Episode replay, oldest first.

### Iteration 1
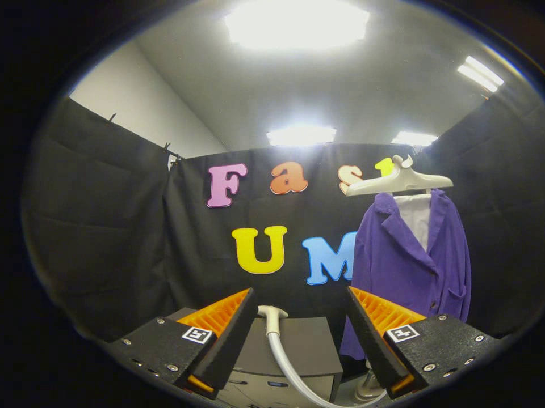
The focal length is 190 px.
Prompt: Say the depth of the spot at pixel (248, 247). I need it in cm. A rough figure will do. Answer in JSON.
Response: {"result_cm": 98}

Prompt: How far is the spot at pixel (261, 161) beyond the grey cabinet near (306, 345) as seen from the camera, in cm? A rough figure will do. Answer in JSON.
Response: {"result_cm": 83}


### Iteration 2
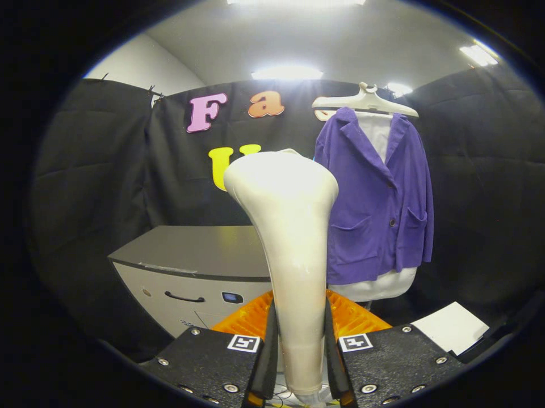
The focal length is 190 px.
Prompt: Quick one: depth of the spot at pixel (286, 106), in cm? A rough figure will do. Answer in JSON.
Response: {"result_cm": 100}


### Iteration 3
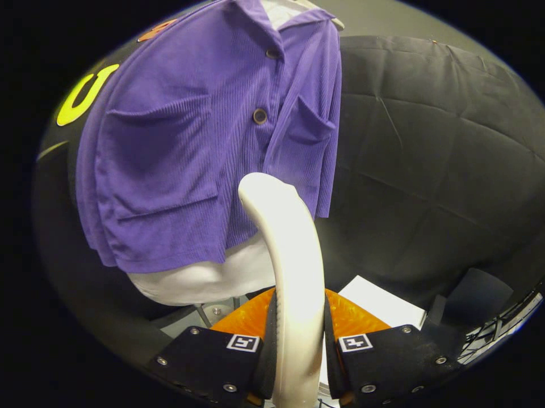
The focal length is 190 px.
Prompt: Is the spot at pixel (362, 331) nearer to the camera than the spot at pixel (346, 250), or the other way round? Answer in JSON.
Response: {"result": "spot at pixel (362, 331)"}

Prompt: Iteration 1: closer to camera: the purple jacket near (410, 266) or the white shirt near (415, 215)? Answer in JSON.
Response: {"result": "purple jacket"}

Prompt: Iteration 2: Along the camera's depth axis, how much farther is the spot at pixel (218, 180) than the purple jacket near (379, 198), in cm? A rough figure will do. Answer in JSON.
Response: {"result_cm": 58}


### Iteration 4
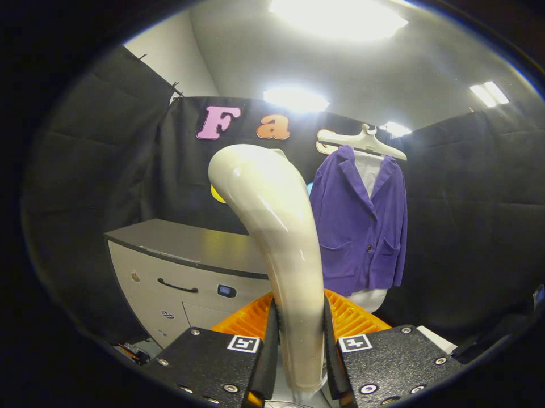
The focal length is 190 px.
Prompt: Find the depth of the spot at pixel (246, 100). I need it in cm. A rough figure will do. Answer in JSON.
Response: {"result_cm": 83}

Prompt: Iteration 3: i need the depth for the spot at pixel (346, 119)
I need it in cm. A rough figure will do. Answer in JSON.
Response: {"result_cm": 56}

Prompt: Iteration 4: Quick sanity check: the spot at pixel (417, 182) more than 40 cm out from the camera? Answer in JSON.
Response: {"result": true}

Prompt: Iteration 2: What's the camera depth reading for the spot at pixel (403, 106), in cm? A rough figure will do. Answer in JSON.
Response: {"result_cm": 45}

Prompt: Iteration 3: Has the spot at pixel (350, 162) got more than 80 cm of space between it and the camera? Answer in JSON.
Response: {"result": false}

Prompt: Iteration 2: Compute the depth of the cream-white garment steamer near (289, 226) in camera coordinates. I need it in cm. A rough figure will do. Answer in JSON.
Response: {"result_cm": 12}

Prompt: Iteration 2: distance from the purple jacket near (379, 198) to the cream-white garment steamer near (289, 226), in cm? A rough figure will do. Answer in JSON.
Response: {"result_cm": 45}

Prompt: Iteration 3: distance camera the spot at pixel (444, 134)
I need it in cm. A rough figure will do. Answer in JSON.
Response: {"result_cm": 32}

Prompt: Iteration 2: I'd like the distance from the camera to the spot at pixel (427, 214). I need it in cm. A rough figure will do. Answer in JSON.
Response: {"result_cm": 44}

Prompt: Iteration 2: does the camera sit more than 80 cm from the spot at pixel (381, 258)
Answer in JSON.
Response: {"result": false}

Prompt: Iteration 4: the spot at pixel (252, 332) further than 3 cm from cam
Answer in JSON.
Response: {"result": true}

